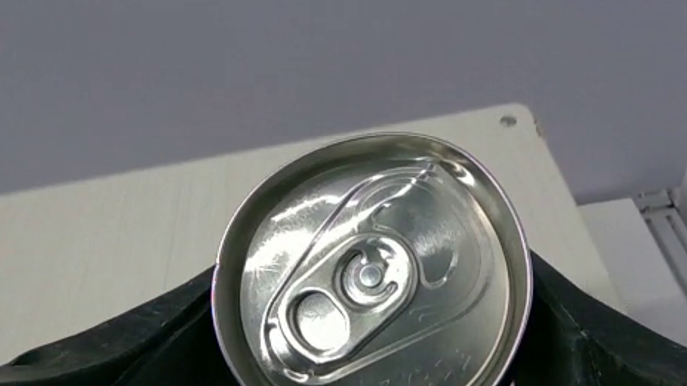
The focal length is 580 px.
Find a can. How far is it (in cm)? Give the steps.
Position in the image: (372, 280)
Endpoints: (212, 296), (530, 296)
Apparent span = 530 − 212 = 318 px
Real span ≈ 5.4 cm
Distance from the camera = focal length × real span / apparent span = 580 × 5.4 / 318 = 9.8 cm
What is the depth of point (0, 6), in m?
0.537
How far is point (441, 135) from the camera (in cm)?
42.9
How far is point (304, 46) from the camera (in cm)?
60.6
